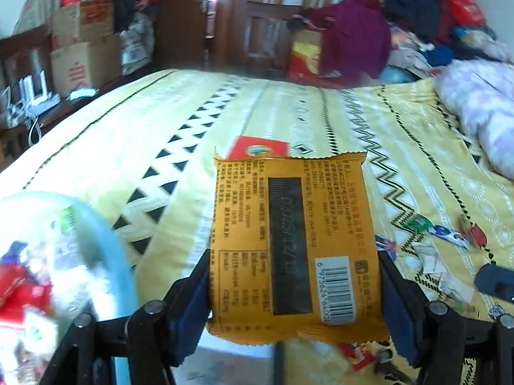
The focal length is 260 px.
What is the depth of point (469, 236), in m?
0.46
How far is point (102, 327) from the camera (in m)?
0.06
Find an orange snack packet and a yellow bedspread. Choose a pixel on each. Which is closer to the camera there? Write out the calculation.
Orange snack packet: at (295, 262), depth ~ 9.6 cm
Yellow bedspread: at (136, 154), depth ~ 50.7 cm
Depths: 9.6 < 50.7
Closer to the camera: orange snack packet
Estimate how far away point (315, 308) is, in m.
0.09
